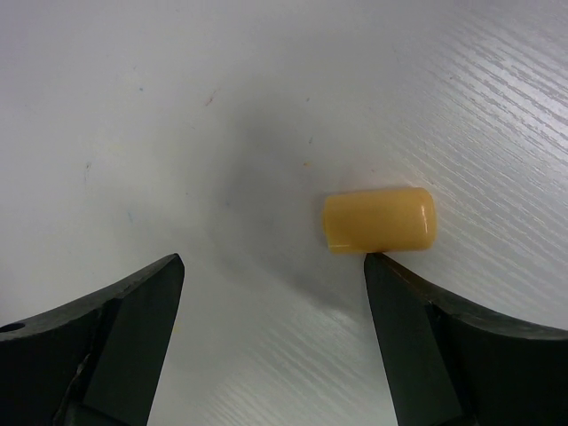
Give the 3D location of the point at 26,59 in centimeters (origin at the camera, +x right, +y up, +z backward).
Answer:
(-13.6, 8.2, -18.2)

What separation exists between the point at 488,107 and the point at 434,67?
0.078ft

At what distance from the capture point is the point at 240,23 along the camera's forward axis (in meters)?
0.144

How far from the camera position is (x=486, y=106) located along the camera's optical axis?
4.87 inches

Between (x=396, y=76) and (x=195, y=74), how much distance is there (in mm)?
85

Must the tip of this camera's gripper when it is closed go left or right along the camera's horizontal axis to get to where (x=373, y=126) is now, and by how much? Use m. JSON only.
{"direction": "right", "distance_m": 0.039}

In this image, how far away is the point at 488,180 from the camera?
128mm

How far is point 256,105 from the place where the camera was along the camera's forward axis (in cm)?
14.9

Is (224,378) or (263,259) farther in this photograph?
(224,378)

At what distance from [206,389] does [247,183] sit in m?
0.115

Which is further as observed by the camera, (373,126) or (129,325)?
(373,126)

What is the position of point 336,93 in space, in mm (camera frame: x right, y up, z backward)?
(20, 48, -138)

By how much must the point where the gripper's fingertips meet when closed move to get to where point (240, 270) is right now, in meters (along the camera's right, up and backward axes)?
(-0.017, -0.007, -0.018)

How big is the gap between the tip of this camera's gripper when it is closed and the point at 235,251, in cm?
2.5

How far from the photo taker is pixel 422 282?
106mm

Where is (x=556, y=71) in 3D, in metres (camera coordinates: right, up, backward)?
(0.090, 0.048, -0.116)

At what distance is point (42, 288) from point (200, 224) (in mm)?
123

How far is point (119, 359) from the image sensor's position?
9.4cm

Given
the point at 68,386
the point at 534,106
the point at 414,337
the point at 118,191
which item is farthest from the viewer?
the point at 118,191

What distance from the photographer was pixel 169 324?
0.437ft

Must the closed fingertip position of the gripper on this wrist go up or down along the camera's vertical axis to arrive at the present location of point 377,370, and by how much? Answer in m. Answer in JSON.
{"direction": "down", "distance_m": 0.050}

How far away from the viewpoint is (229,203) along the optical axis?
0.162 metres

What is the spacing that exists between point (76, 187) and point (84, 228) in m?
0.023

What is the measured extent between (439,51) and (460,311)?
93 millimetres

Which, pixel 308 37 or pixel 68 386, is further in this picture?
pixel 308 37

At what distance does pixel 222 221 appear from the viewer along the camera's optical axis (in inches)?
6.50

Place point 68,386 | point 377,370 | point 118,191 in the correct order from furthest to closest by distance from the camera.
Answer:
point 118,191 > point 377,370 > point 68,386
